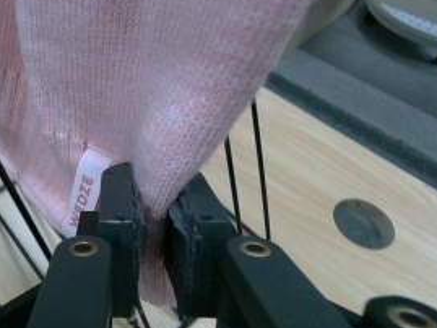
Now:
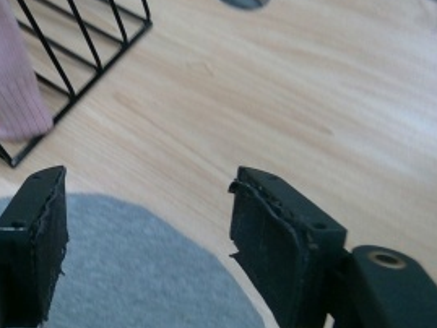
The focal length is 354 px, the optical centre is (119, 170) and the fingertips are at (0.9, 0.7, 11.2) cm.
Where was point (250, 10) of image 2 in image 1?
[371, 249]
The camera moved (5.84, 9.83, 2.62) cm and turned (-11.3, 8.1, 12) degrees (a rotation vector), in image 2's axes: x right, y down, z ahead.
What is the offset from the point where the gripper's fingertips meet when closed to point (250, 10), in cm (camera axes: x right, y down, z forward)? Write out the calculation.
Match in image 1: (371, 249)
Lens distortion: small
With the camera's turn undone = (371, 249) rotated by (11.3, -8.1, -12) degrees = (303, 131)
Disparity in y = 131 - 10 = 121 px
Pixels from centre = 131 - 170 = -39 px
Depth = (focal length * move down - pixels from centre * move ahead) / disparity = (354 * 9.83 - (-39) * 2.62) / 121 = (3479.82 - (-102.18)) / 121 = 3582 / 121 = 29.6 cm
Right of the camera ≈ 11.1 cm
Down from the camera ≈ -13.5 cm
From the fingertips = (right, down, depth) - fingertips = (11.1, -13.5, 29.6) - (0.9, 0.7, 11.2) = (10.2, -14.2, 18.4) cm
Between the fingers? no
